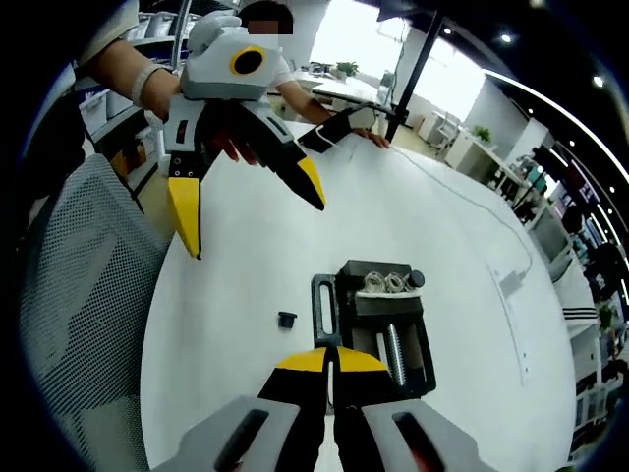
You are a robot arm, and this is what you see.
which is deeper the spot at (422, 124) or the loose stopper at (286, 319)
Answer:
the spot at (422, 124)
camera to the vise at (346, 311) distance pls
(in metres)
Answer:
0.199 m from the camera.
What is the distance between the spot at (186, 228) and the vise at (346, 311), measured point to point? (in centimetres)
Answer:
Somewhere around 15.9 cm.
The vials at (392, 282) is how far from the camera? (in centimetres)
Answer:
Roughly 20.1 cm from the viewpoint.
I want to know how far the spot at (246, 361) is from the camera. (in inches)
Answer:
Its depth is about 6.4 in.
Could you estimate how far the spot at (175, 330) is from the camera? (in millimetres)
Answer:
That's 156 mm.
